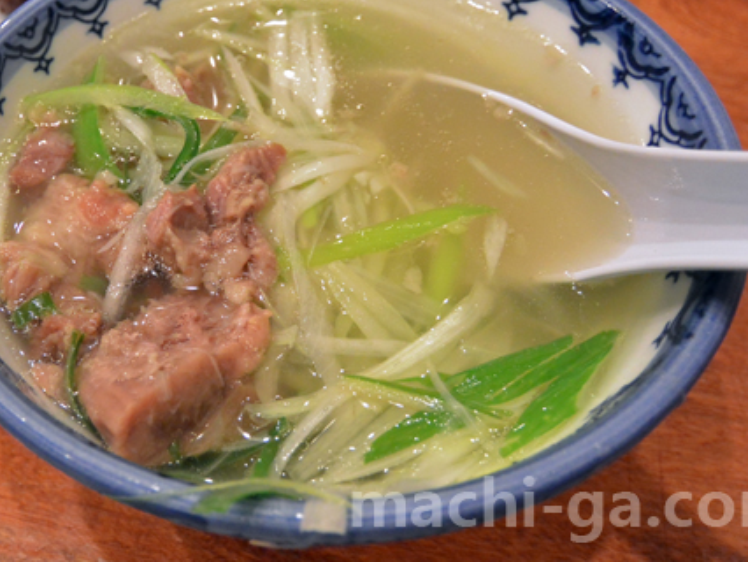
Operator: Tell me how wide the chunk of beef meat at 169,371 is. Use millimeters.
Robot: 18 millimeters
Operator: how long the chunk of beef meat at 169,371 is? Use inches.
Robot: 1.1 inches
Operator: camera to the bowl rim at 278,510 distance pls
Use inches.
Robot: 4.5 inches
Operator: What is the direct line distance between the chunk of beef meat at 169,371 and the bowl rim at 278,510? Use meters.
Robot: 0.027 meters
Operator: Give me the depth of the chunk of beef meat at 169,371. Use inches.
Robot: 5.1 inches
